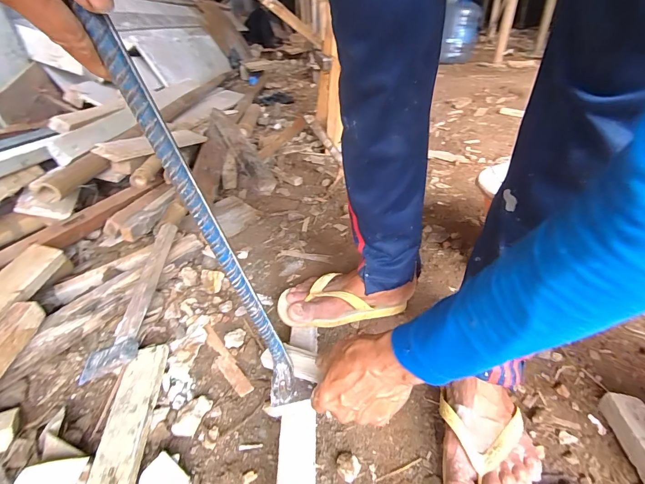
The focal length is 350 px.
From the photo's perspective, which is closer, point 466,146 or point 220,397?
point 220,397

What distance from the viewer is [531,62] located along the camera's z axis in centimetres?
230.4

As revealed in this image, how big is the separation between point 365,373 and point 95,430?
43.1 cm

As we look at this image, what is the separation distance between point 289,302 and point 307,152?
849mm

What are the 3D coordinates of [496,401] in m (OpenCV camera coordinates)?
(0.217, 0.198, 0.439)

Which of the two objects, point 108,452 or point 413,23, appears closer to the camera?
point 413,23

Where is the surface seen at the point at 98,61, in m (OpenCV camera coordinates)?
(-0.158, -0.127, 0.249)

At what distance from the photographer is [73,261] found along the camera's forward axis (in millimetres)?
829

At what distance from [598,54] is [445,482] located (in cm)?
44.9

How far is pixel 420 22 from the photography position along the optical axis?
0.361 m

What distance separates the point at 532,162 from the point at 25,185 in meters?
0.972

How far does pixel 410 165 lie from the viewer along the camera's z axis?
46.8 centimetres

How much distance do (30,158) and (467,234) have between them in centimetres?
100.8

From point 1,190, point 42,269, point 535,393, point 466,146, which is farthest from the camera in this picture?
point 466,146

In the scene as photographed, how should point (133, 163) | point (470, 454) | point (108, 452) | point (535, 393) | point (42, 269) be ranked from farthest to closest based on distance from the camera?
point (133, 163), point (42, 269), point (535, 393), point (108, 452), point (470, 454)

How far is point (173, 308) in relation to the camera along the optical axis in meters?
0.674

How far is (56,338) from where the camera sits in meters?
0.596

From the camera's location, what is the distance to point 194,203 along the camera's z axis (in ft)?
1.026

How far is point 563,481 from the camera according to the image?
41.9 centimetres

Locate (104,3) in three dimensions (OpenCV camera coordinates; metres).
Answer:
(-0.139, -0.152, 0.225)

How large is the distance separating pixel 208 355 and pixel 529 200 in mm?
521

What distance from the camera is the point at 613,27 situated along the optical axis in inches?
9.80

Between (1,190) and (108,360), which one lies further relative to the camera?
(1,190)
